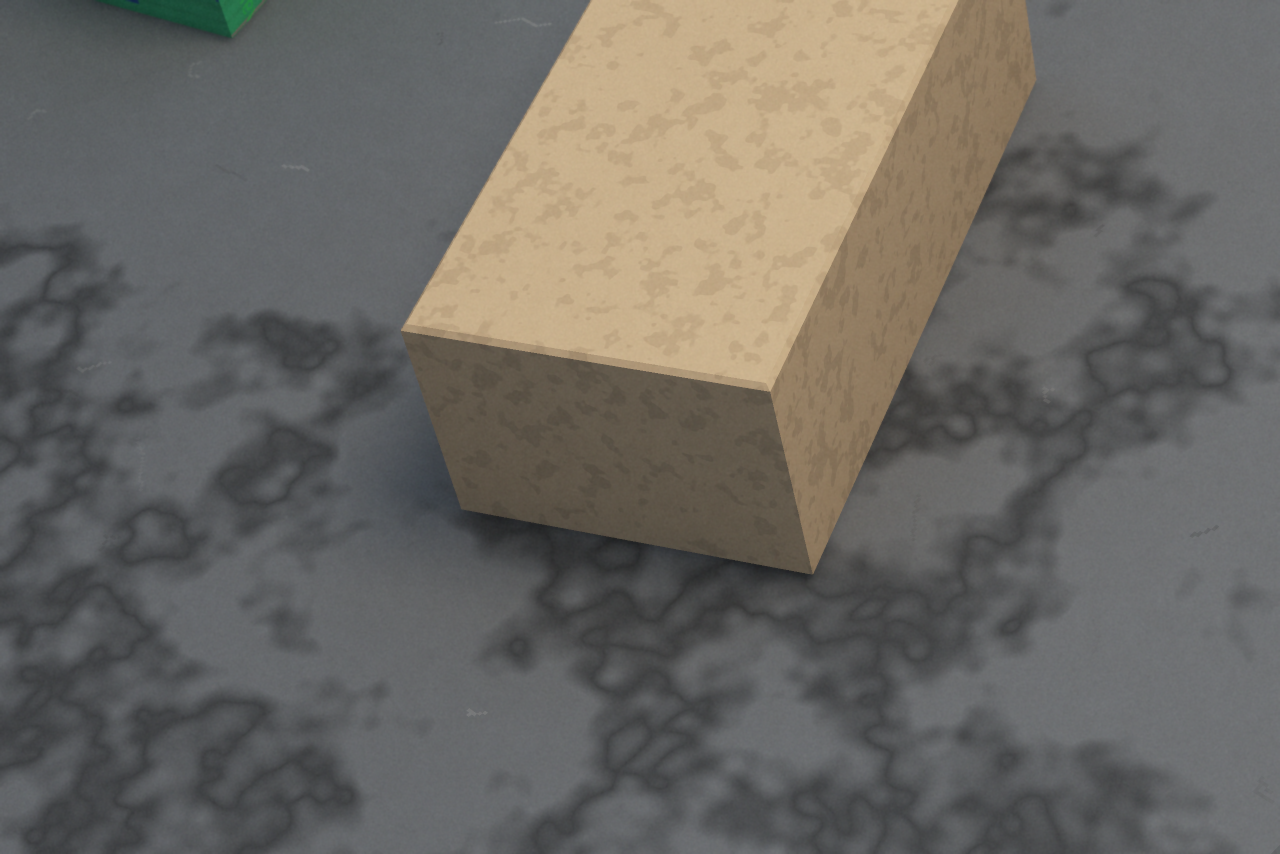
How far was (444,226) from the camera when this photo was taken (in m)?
0.580

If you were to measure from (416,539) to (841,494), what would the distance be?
0.067 m

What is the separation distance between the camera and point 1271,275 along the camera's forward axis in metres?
0.537

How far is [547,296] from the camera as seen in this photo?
1.651 feet

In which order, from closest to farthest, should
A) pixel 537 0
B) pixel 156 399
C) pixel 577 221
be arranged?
pixel 577 221, pixel 156 399, pixel 537 0

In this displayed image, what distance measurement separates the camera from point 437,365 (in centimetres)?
50.8

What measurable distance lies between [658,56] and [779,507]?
0.078 m

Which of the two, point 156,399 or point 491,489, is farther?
point 156,399

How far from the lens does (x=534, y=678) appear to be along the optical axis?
20.06 inches

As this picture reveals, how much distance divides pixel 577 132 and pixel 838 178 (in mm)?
44

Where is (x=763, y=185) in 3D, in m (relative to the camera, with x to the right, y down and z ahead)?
(0.018, -0.036, 0.511)

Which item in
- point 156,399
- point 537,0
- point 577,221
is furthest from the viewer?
point 537,0

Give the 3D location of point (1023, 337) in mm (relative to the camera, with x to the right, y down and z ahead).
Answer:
(60, -14, 538)

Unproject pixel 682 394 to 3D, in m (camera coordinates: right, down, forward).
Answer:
(0.006, -0.005, 0.491)

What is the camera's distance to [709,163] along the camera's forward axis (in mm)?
516

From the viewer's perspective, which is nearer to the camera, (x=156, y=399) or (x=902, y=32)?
(x=902, y=32)

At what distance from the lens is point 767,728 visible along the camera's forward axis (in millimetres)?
495

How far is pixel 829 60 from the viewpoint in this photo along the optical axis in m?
0.527

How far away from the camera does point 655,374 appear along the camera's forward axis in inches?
19.30

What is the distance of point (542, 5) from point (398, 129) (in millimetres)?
37

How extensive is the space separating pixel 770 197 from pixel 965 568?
62mm

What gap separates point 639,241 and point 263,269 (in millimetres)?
97
